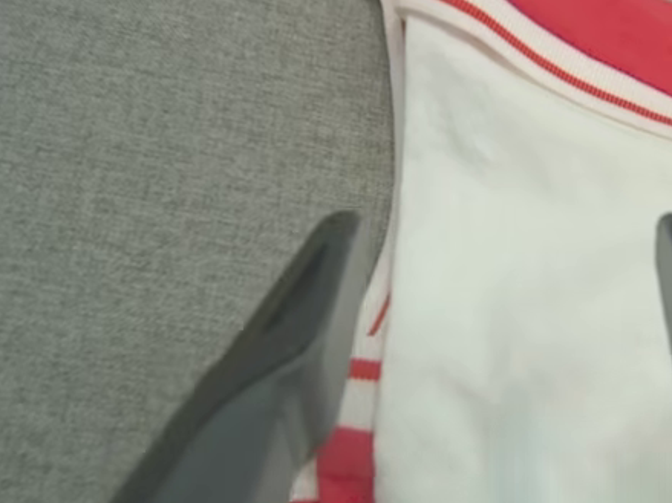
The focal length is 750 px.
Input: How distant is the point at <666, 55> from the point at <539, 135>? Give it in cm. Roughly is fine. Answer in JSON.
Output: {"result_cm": 5}
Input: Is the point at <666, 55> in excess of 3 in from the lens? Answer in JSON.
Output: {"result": true}
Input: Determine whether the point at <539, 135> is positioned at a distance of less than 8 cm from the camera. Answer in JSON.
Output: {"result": false}
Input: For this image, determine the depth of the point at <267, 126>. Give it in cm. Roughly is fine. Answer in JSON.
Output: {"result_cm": 17}
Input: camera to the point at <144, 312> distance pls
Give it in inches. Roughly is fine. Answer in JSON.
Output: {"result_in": 6}
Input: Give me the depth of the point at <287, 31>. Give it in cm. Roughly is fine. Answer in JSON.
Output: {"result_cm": 19}
